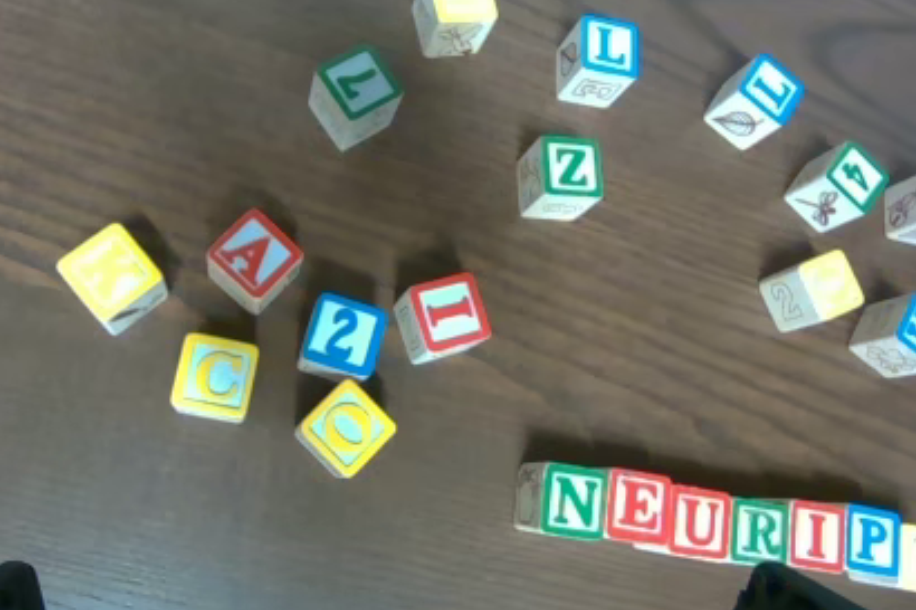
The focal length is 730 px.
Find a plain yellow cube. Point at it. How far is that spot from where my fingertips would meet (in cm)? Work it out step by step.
Where the fingertips would meet: pixel (376, 606), depth ≈ 9.5 cm
Plain yellow cube: pixel (213, 383), depth ≈ 28.7 cm
Ahead = object depth - fingertip depth = 28.7 - 9.5 = 19.2 cm
Right of the fingertips ≈ -6.6 cm
Down from the fingertips ≈ -2.0 cm
Straight-line distance = sqrt(ahead^2 + right^2 + down^2) = sqrt(19.2^2 + (-6.6)^2 + (-2.0)^2) = 20.4 cm
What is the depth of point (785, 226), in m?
0.394
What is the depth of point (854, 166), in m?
0.373
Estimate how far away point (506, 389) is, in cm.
34.4
